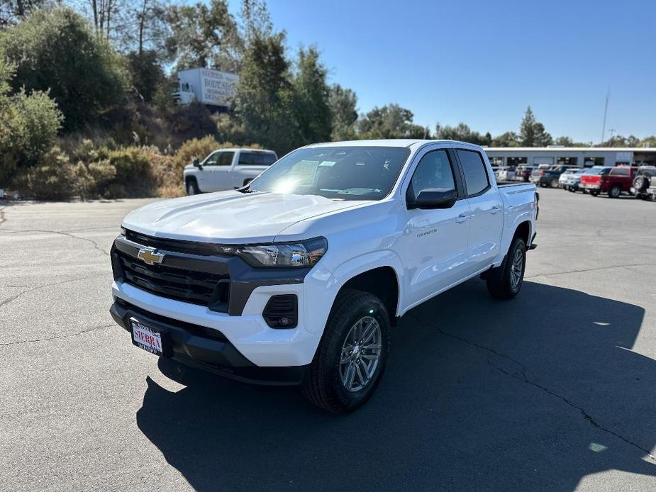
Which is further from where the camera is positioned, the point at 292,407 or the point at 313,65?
the point at 313,65

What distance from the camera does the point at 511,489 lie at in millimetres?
2645

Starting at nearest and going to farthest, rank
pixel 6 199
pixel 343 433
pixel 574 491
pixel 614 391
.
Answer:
pixel 574 491 → pixel 343 433 → pixel 614 391 → pixel 6 199

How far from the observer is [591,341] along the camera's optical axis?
4.93 metres

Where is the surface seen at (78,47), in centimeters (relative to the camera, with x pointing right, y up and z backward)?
(-1421, 1128, -2645)

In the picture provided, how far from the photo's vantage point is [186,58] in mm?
49344

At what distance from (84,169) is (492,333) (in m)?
18.3

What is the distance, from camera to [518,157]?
72.6m

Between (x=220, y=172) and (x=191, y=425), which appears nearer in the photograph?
(x=191, y=425)

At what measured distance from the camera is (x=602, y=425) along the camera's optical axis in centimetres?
334

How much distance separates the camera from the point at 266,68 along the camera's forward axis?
32906 millimetres

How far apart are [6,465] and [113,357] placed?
4.83 feet

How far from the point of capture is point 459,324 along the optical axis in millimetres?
5336

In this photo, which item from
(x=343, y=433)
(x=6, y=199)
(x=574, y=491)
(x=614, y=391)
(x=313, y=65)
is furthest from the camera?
(x=313, y=65)

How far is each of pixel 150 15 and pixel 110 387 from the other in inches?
1733

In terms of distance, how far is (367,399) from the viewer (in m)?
3.51

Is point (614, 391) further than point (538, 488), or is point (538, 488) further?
point (614, 391)

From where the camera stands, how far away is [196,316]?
9.52ft

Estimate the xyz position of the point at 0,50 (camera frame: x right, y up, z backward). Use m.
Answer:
(-14.11, 8.42, -20.02)

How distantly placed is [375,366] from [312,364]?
0.69 metres

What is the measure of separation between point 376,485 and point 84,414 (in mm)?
2076

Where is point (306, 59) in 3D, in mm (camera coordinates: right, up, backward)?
(-1592, 13485, -33656)

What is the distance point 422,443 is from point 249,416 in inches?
48.0
